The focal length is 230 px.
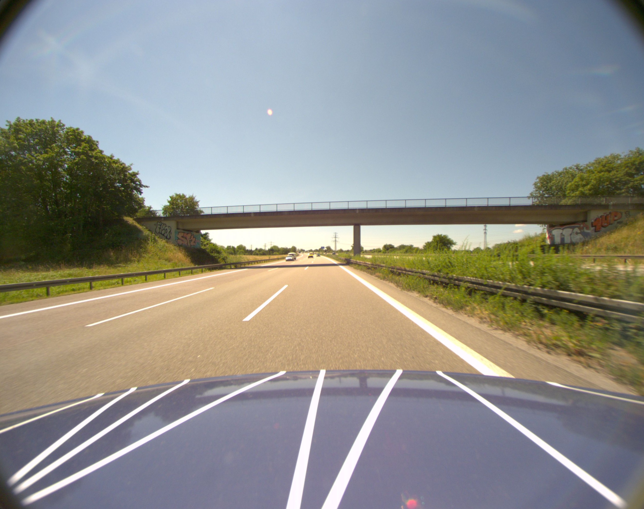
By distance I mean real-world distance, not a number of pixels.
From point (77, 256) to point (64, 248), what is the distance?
1563 millimetres

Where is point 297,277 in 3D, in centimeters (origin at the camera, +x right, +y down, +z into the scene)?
(-190, 146, 1633)

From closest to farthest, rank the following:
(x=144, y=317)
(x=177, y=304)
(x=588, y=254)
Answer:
(x=144, y=317)
(x=177, y=304)
(x=588, y=254)

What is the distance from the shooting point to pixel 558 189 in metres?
44.6

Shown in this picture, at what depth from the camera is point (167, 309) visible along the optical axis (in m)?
7.54

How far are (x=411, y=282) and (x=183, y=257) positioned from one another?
97.2 ft

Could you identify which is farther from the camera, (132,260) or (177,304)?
(132,260)

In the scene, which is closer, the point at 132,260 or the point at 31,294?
the point at 31,294

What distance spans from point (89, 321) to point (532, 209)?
37.4 m

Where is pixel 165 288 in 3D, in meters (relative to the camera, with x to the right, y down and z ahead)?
(-9.15, 1.82, 13.08)

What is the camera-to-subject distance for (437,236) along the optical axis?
5243 cm

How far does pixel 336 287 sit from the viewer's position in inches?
432

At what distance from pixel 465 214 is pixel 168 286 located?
3234cm

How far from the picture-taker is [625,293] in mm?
3421

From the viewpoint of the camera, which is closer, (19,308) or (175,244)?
(19,308)

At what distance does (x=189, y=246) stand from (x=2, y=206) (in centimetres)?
1720

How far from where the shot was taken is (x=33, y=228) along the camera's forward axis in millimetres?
23411

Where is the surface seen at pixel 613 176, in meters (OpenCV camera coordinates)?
(42.82, -11.85, 33.33)

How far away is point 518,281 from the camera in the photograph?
497cm

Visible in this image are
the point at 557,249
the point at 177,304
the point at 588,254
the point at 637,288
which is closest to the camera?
the point at 637,288

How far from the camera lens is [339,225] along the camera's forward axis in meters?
32.5

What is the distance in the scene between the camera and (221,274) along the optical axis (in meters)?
21.8

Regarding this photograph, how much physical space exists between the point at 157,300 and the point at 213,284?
16.3 ft
